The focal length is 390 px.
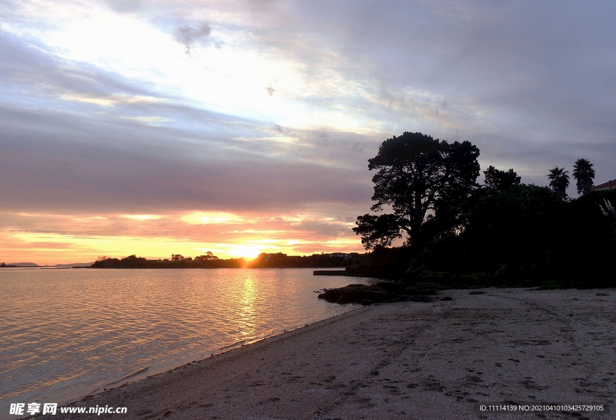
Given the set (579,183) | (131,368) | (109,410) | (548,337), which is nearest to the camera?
(109,410)

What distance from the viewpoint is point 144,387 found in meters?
10.7

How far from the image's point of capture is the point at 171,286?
5991 cm

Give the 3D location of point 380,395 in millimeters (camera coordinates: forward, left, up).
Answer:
(7312, -1353, -3465)

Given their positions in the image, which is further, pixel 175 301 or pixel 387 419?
pixel 175 301

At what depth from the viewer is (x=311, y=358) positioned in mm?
11445

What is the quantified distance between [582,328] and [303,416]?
384 inches

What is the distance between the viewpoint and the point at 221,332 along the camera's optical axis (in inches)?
798

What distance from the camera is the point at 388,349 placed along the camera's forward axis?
11312 mm

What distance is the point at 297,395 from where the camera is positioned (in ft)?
25.8

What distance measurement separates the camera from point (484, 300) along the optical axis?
72.0 ft

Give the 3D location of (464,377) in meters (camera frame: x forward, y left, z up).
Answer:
(8.00, -3.19, -3.42)

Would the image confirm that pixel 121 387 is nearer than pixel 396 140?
Yes

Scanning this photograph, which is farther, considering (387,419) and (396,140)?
(396,140)

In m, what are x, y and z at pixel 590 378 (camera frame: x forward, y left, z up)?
(7.34, -5.30, -3.16)

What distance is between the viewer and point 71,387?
11.6m

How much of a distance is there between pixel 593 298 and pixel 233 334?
57.1ft

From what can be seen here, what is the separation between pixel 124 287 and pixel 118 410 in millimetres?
52962

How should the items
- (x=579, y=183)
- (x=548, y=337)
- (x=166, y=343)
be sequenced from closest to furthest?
(x=548, y=337) → (x=166, y=343) → (x=579, y=183)

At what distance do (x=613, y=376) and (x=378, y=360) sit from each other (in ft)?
16.0

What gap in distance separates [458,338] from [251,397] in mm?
6988

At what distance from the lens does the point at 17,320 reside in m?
24.2

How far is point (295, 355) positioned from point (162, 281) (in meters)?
68.8
